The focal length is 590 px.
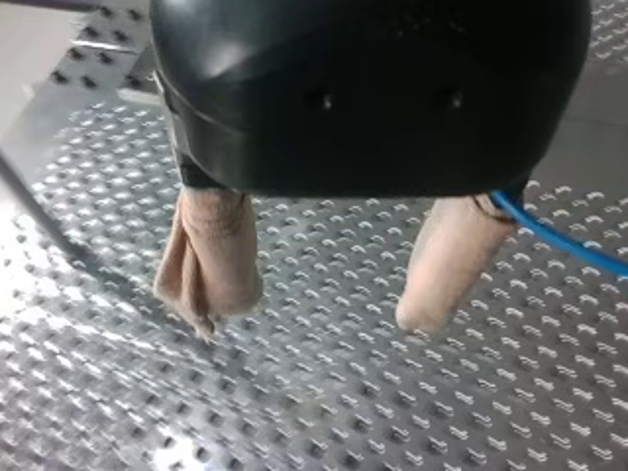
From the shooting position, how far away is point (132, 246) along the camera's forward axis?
410 mm

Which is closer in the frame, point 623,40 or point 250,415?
point 250,415

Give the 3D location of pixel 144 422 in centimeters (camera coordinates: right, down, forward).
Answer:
(-9.8, 10.8, 33.9)

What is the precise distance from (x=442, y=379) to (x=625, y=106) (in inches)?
9.97

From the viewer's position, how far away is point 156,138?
465mm

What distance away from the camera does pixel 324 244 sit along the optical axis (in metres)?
0.40

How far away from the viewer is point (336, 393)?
33.9cm

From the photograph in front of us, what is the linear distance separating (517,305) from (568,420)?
71mm

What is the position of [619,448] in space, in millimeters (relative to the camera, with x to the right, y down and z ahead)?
(157, 110, 308)

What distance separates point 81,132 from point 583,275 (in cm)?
38.2

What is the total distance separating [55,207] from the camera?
436 millimetres

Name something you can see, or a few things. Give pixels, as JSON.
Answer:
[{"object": "blue cable", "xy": [597, 260]}]

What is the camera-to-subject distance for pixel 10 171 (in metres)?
0.34

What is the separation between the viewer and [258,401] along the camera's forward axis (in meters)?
0.34

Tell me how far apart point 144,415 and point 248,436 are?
0.208 feet

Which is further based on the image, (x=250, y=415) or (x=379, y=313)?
(x=379, y=313)

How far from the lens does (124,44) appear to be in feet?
1.75
